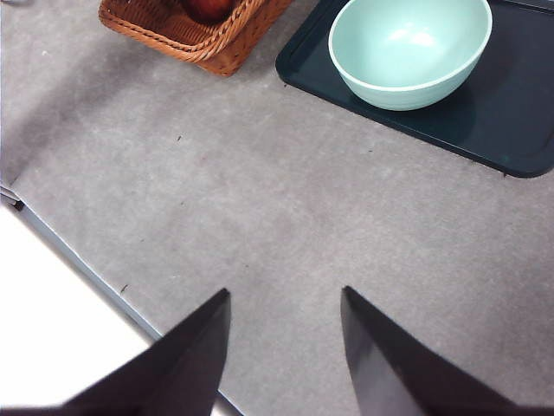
Operator: What is the full left/right, up/down, forward/back move of the jaws toward the dark tray near column 495, row 121? No need to be exact. Don't use digits.
Robot: Seventeen centimetres right, then two centimetres up, then twenty-one centimetres forward
Operator: For the TCP to reach the teal bowl near column 402, row 54, what translation is needed in the TCP frame? No need to be exact. Don't use digits.
Robot: Eleven centimetres right, then seven centimetres up, then twenty-eight centimetres forward
